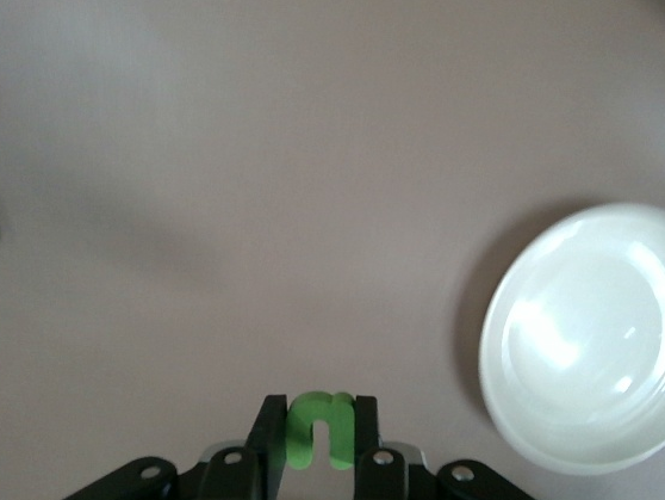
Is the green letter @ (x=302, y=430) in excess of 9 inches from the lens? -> nope
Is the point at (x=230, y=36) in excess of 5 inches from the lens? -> yep
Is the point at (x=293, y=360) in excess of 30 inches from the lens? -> nope
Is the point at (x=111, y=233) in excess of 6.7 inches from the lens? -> yep
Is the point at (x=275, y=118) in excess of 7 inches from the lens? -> yep
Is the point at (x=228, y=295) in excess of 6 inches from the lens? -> yep
